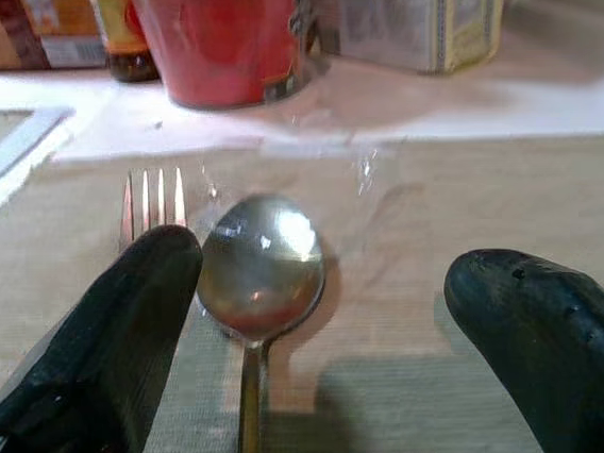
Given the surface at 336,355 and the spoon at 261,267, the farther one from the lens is the spoon at 261,267.
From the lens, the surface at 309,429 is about 10 centimetres away.
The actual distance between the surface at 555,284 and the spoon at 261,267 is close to 9 centimetres.
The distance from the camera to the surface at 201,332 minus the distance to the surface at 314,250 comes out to -2 centimetres.
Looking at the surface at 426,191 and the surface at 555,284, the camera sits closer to the surface at 555,284.
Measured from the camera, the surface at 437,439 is 10 centimetres away.
